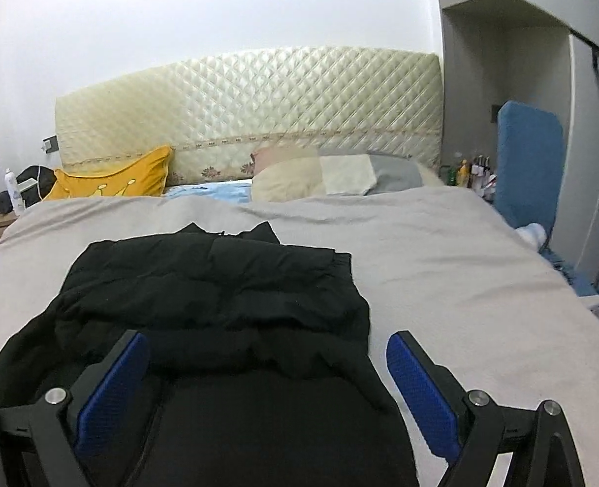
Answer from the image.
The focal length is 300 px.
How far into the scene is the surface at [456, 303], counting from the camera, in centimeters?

Roughly 46.8 cm.

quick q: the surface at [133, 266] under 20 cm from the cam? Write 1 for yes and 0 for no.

0

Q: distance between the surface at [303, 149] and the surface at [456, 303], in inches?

Roughly 31.2 in in a straight line.

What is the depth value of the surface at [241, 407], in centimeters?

The surface at [241, 407] sits about 27.7 cm away.

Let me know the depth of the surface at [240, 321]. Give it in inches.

Estimated at 12.5 in.

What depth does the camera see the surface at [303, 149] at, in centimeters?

That's 107.5 cm.

